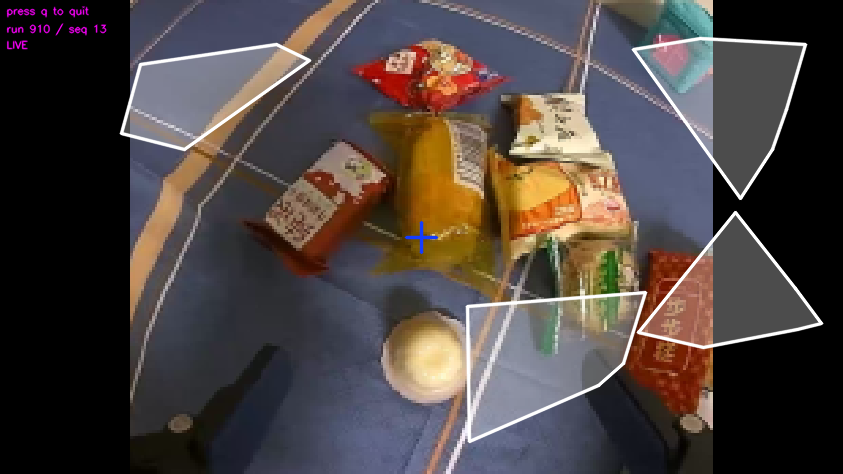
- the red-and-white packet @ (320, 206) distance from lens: 17.9 cm
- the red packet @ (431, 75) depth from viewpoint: 19.9 cm
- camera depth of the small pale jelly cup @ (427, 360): 14.4 cm
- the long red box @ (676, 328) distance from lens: 15.9 cm
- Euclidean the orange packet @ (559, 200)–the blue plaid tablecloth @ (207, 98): 27.2 cm
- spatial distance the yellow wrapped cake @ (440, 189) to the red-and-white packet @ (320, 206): 6.5 cm
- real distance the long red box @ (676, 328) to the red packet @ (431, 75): 21.2 cm
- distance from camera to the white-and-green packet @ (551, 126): 20.3 cm
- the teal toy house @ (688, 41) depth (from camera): 22.3 cm
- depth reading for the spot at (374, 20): 26.7 cm
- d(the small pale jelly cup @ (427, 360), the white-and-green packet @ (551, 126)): 15.8 cm
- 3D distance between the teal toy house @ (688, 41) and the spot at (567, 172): 23.7 cm
